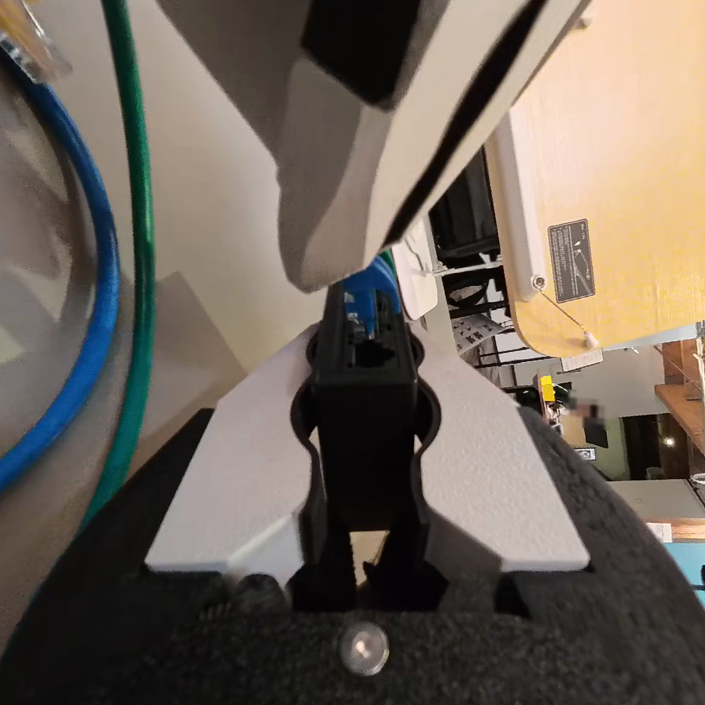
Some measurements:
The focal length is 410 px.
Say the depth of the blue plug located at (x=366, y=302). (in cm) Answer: around 10.3 centimeters
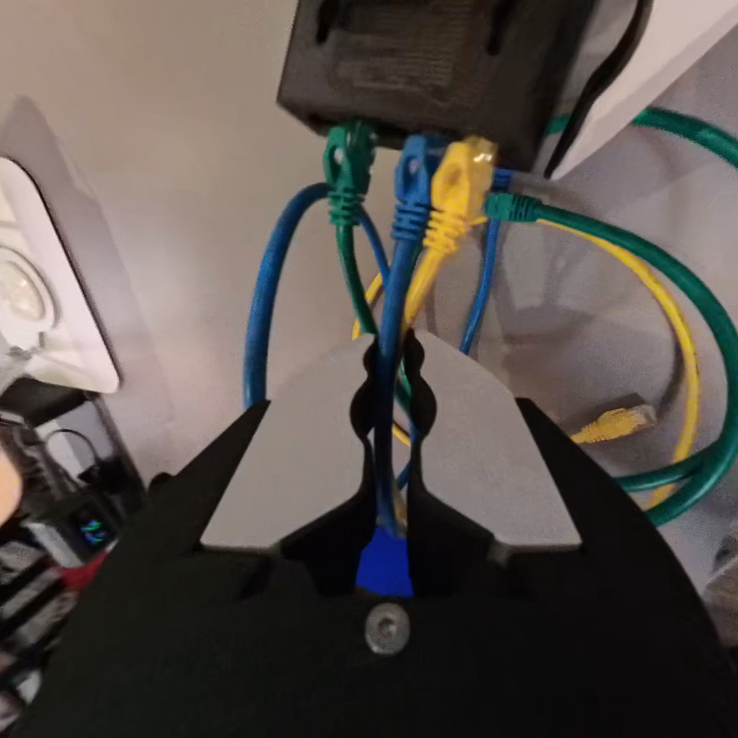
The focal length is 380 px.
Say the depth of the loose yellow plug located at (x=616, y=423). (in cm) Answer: around 21.0 centimeters
